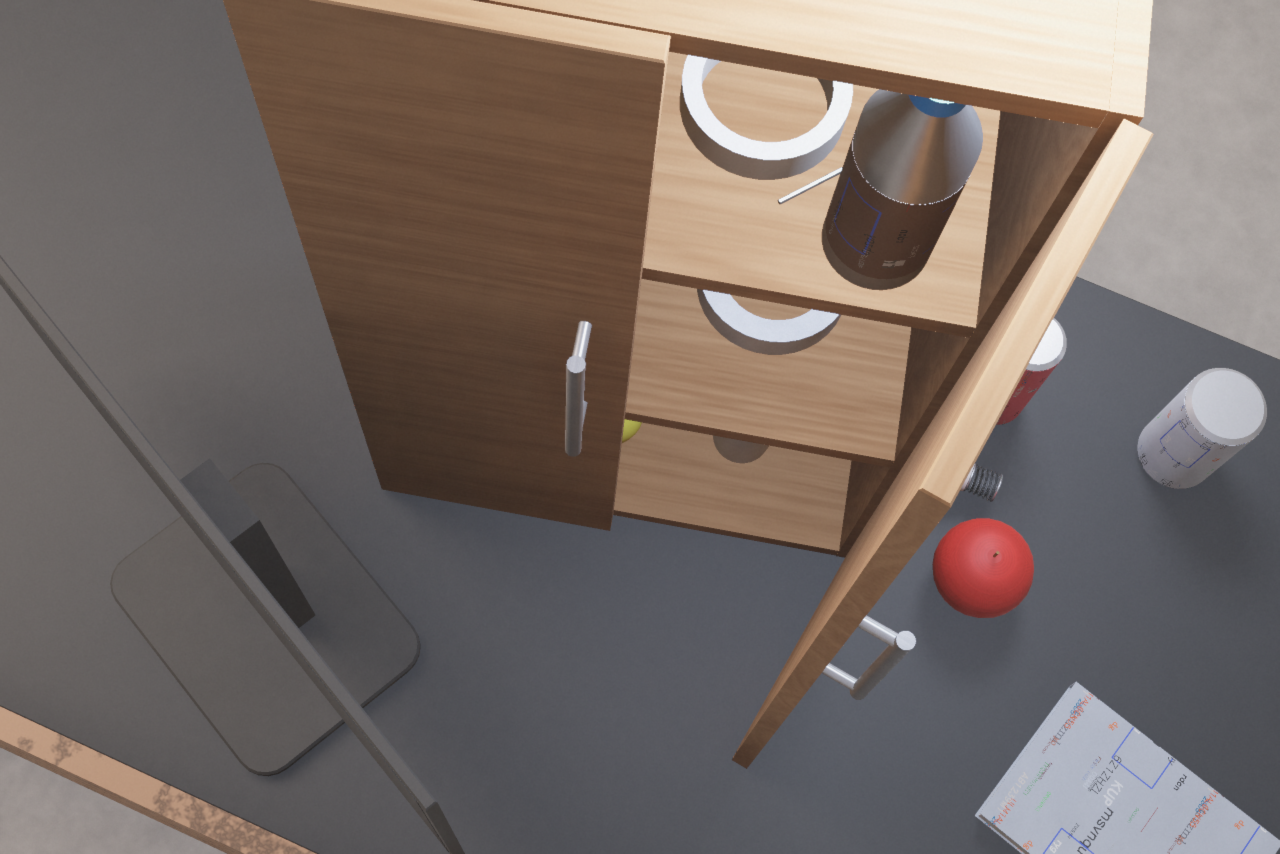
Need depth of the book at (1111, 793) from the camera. Approx. 1.30 metres
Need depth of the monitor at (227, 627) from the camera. Approx. 1.32 metres
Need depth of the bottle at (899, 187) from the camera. Approx. 0.81 metres
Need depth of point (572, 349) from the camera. Approx. 1.01 metres
